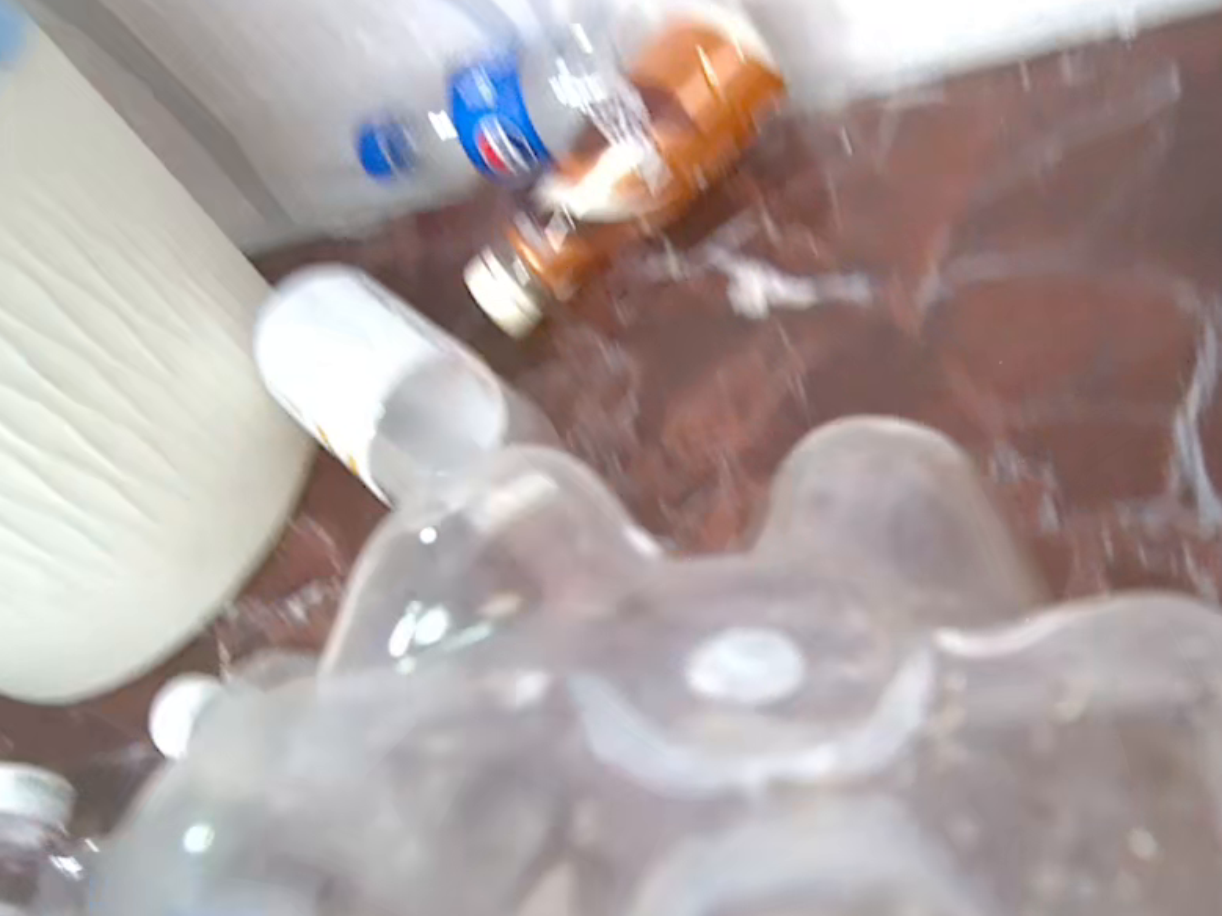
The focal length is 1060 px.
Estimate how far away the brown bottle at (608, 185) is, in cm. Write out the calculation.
Actual size ≈ 16.1 cm
Opposite edges: (485, 310), (755, 39)
Apparent size = √((755 − 485)² + (310 − 39)²) = 383 px
Depth = focal length × actual size / apparent size = 1060 × 16.1 / 383 = 44.6 cm
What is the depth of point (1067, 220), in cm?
41.0
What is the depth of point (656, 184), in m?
0.458
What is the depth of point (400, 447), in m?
0.408
